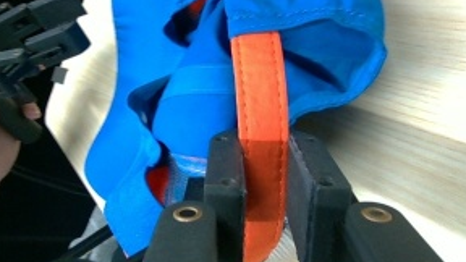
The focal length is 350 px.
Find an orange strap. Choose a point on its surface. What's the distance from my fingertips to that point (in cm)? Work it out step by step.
Where the fingertips would meet: pixel (260, 157), depth: about 11.2 cm
Orange strap: pixel (254, 47), depth: about 10.1 cm
Ahead = object depth - fingertip depth = 10.1 - 11.2 = -1.1 cm
Right of the fingertips: about -0.2 cm
Down from the fingertips: about -3.2 cm
Total distance = sqrt(ahead^2 + right^2 + down^2) = sqrt((-1.1)^2 + (-0.2)^2 + (-3.2)^2) = 3.4 cm
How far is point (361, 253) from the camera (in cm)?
6.2
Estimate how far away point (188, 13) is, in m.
0.200
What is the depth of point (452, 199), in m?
0.113
